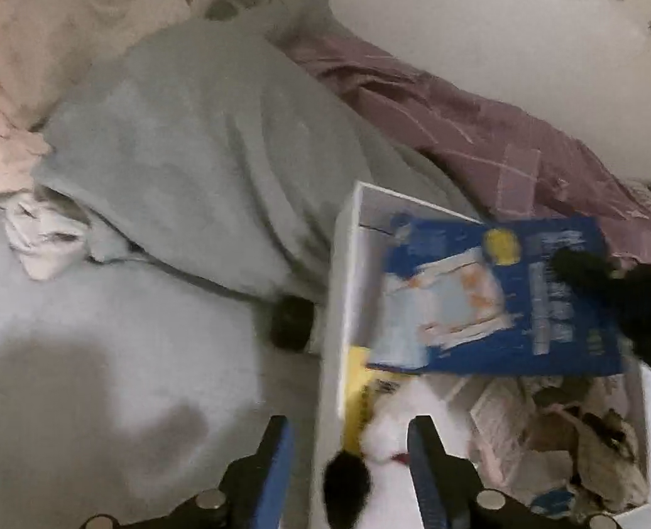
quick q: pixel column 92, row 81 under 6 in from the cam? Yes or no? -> No
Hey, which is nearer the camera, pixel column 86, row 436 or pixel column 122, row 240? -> Pixel column 86, row 436
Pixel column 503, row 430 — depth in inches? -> About 6.6 in
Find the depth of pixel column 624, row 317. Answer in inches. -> About 6.0 in
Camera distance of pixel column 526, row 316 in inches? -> About 6.9 in
